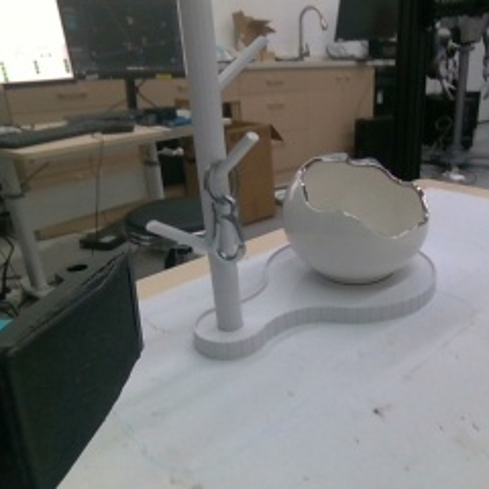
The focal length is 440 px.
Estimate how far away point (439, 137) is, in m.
3.81
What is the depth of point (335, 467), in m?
0.24
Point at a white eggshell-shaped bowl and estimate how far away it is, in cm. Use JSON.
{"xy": [367, 249], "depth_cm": 36.3}
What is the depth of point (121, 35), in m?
1.51
